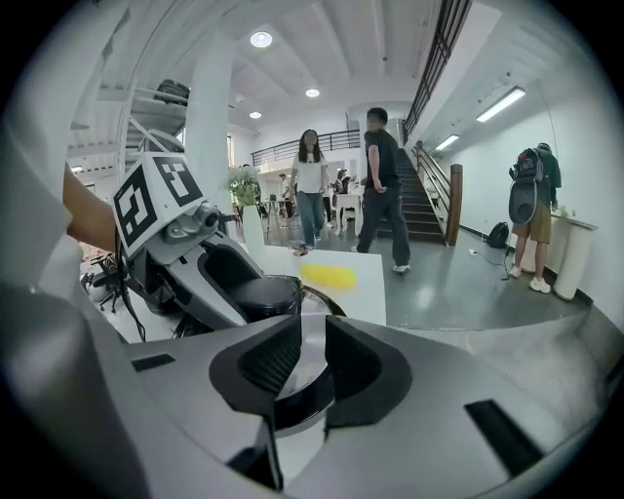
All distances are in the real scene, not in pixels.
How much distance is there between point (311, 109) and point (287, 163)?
2.779 meters

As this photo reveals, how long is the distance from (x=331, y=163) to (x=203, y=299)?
7.060 m

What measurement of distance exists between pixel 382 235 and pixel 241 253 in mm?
2602

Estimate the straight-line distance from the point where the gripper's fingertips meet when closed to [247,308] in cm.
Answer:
6.4

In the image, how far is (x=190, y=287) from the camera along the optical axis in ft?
0.316

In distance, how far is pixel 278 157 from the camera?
250.72 inches

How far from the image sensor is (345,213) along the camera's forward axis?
2.937 metres

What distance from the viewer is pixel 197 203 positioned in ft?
0.396

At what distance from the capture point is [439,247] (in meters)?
1.861

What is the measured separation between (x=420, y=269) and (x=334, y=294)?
5.102 feet

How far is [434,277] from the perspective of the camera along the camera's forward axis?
1.225m

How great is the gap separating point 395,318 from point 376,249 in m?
1.235

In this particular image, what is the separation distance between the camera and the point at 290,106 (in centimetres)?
531.1

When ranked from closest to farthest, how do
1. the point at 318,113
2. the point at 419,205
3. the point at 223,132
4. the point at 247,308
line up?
the point at 247,308 → the point at 223,132 → the point at 419,205 → the point at 318,113

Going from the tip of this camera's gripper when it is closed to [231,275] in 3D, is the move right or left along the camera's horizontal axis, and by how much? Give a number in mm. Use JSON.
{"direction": "left", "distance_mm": 99}

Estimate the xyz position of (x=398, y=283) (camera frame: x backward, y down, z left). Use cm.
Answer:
(-124.7, 37.3, -79.2)

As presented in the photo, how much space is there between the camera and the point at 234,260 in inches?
6.77

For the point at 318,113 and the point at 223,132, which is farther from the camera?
the point at 318,113

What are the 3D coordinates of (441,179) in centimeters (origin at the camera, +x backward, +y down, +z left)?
(-224.5, -126.2, -252.5)

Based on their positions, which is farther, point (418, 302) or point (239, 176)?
point (418, 302)

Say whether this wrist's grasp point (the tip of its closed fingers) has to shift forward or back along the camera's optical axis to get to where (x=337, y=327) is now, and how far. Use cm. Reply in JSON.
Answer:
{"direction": "back", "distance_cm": 2.1}

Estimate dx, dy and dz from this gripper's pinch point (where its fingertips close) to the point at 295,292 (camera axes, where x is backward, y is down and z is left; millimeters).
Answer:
(-51, 2, 13)

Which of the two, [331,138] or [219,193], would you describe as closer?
[219,193]

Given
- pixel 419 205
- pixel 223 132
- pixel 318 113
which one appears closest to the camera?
pixel 223 132

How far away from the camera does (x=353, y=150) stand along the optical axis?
18.487ft

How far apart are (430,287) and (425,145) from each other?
452.1cm

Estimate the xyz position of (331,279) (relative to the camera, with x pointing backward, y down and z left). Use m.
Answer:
(-0.358, 0.089, -0.043)
